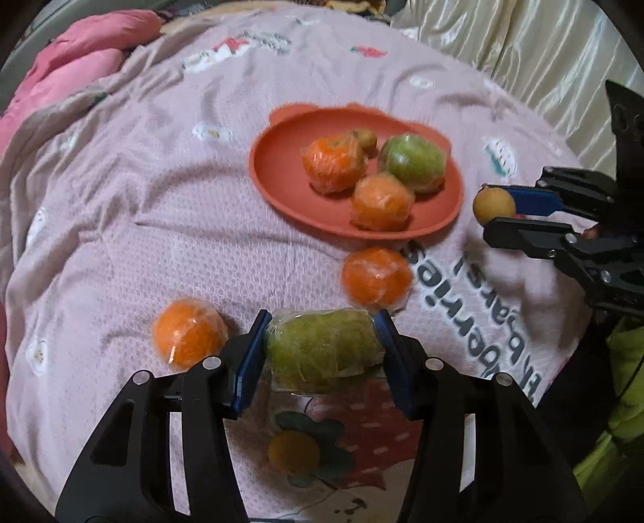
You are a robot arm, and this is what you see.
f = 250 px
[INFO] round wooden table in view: No.
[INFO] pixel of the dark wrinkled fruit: Dark wrinkled fruit not found.
[INFO] the wrapped green fruit at (413, 163) depth value (centimeters): 15.0
[INFO] distance camera to pixel (396, 173) (centimeters): 15.5
[INFO] plastic-wrapped green fruit in frame: Yes.
[INFO] camera-to-plate at (282, 177) distance (centimeters): 16.6
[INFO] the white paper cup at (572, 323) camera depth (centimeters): No white paper cup visible.
